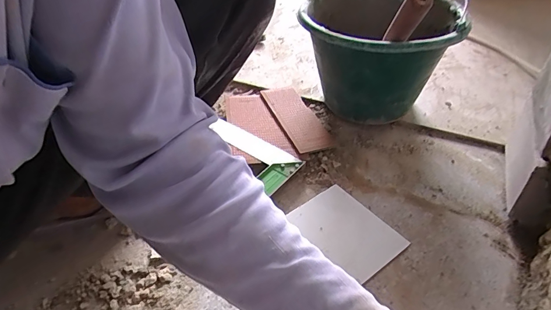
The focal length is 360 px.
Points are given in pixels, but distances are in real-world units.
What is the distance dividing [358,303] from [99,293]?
34.2 cm

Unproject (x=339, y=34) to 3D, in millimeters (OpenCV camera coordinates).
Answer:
(94, -176, 532)

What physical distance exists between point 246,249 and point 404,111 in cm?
49.2

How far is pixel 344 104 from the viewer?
64.0 cm

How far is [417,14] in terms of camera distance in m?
0.444

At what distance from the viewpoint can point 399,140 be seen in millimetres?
640

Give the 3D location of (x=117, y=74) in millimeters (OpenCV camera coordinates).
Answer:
(-97, -49, 224)

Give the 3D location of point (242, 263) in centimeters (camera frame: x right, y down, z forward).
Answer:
(-2.3, 7.3, 24.8)

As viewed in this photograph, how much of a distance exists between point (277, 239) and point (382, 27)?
0.560 meters

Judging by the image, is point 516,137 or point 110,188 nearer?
point 110,188

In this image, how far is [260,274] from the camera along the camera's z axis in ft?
0.805

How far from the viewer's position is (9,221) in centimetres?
31.2

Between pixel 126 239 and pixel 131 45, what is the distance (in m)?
0.355

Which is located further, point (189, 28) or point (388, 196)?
point (388, 196)

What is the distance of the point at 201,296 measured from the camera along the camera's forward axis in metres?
0.439

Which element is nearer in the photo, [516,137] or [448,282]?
[448,282]

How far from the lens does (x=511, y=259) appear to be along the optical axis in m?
0.464

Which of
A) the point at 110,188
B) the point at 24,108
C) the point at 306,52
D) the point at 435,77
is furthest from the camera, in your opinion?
the point at 306,52

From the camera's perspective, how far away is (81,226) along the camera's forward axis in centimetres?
52.6

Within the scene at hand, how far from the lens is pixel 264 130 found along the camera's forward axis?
0.686 m

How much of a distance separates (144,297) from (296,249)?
0.884 ft

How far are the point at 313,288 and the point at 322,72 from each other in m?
0.463

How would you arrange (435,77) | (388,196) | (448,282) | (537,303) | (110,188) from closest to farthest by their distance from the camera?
1. (110,188)
2. (537,303)
3. (448,282)
4. (388,196)
5. (435,77)
